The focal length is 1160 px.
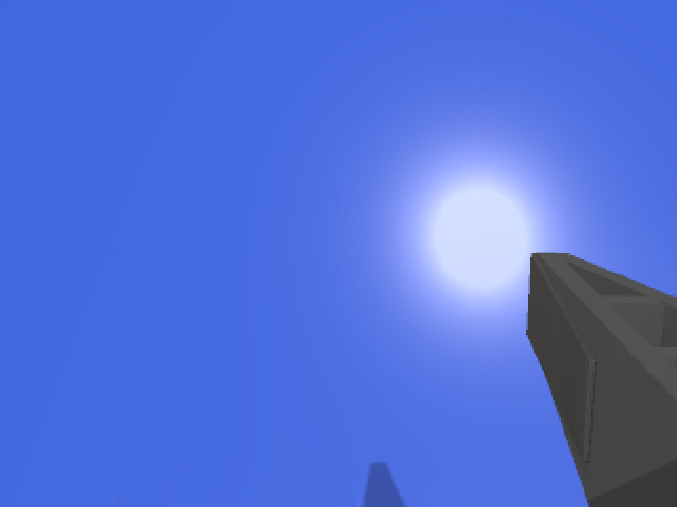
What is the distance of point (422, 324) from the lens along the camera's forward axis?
1.283 feet

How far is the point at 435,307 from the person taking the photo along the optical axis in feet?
1.29

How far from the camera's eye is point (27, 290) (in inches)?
16.90

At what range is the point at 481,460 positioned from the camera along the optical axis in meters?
0.37

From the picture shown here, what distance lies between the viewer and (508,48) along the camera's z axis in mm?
427

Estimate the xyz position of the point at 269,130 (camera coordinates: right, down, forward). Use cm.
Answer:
(-2.6, -4.6, 43.5)

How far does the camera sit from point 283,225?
16.43 inches

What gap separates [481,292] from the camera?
1.283 feet

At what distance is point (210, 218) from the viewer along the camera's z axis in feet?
1.39

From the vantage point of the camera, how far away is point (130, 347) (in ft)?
1.35

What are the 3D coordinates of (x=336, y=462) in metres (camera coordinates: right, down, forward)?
(-0.001, 0.067, 0.379)
